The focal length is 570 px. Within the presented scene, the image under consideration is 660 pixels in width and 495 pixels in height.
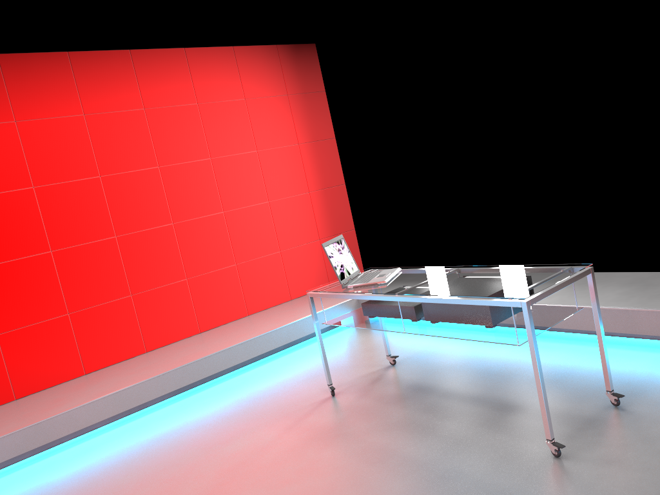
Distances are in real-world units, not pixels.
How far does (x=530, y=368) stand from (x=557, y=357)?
0.22m

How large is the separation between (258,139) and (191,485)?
11.5 ft

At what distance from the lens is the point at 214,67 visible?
5.27 meters

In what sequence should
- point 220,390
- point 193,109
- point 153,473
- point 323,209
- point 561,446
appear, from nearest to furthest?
point 561,446 → point 153,473 → point 220,390 → point 193,109 → point 323,209

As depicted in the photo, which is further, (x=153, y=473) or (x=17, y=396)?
(x=17, y=396)

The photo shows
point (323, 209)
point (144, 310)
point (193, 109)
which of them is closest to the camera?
point (144, 310)

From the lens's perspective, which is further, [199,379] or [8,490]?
[199,379]

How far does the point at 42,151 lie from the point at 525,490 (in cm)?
402

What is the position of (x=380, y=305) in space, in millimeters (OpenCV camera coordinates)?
(288, 329, 3258)

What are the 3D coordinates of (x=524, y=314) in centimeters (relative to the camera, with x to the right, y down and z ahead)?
(79, 27, 233)

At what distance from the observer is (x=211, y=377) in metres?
4.48

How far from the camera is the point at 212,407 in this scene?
3.88 meters

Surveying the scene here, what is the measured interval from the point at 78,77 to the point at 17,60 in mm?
439

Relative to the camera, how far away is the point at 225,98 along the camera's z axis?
5326 mm

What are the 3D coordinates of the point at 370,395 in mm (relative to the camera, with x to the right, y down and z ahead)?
(249, 899, 3473)

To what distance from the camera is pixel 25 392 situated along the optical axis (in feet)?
13.9

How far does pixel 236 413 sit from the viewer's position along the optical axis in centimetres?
366

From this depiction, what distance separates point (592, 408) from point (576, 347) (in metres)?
0.85

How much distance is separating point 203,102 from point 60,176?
4.70 ft

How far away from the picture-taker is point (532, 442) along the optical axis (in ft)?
8.32

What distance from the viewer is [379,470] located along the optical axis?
2.58 m

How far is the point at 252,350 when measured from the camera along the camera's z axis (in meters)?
4.49
